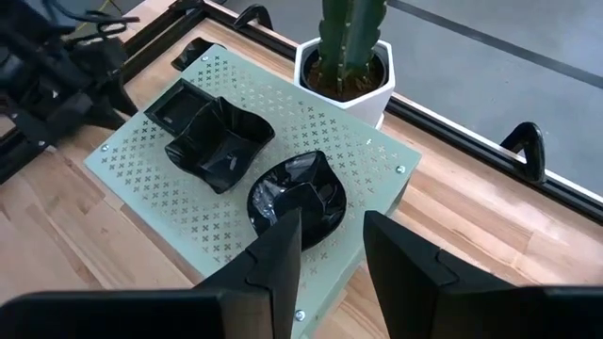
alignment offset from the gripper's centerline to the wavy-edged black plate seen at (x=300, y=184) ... Left 17 millimetres, down 60 millimetres.
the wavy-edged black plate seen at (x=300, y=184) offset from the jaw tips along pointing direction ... 171 millimetres.
